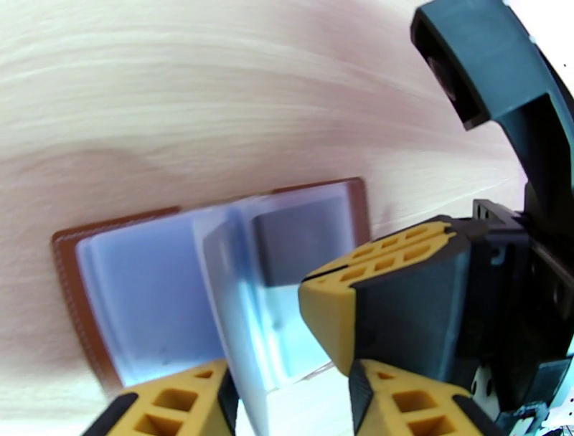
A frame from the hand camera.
Judging by eye, the spot at 73,97 is 0.09 meters from the camera.
Between the spot at 72,214 and the spot at 372,243, the object deeper in the scene is the spot at 372,243.
Between the spot at 381,98 and the spot at 407,253, the one lying at greater depth is the spot at 381,98.
The camera is separated from the spot at 106,132 by 0.10 meters.
Relative to the camera, the spot at 387,211 sits at a depth of 0.19 meters.
Taking depth into account, the spot at 381,98 and the spot at 106,132 are 0.17 meters apart.
